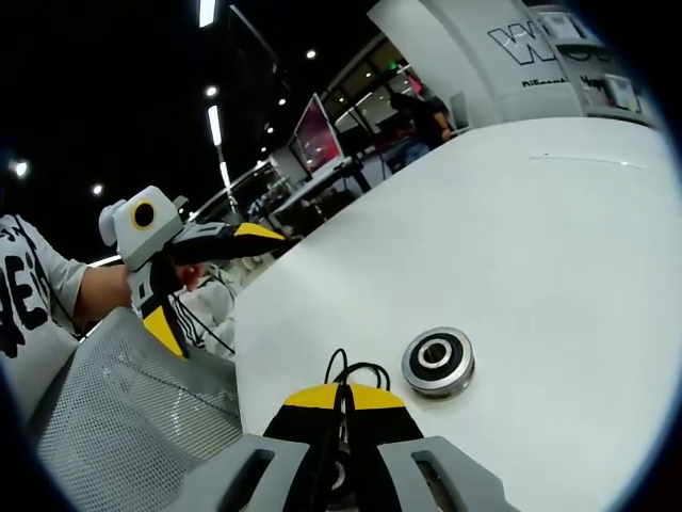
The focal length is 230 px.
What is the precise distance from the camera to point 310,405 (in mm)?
76

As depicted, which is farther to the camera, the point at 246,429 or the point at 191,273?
the point at 191,273

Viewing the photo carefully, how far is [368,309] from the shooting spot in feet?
0.687

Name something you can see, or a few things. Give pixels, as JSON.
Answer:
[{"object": "black rubber ring", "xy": [357, 373]}]

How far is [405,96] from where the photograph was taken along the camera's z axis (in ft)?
4.693

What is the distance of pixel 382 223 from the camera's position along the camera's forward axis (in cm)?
37.3

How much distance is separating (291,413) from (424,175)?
1.815 ft

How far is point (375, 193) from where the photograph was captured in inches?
23.01

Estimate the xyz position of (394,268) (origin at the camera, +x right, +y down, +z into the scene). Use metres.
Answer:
(0.057, -0.004, 0.242)

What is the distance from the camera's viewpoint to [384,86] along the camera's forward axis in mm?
2346

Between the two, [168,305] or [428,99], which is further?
[428,99]

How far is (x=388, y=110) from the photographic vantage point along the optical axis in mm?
2559

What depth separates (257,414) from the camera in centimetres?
16.4

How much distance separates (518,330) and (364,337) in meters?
0.120

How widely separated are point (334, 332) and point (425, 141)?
1841 millimetres

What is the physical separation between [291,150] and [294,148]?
79 millimetres

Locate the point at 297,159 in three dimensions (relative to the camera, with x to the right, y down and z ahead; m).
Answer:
(-0.853, -2.133, 3.834)

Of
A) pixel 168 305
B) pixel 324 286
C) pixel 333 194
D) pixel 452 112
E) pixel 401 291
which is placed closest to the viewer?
pixel 168 305
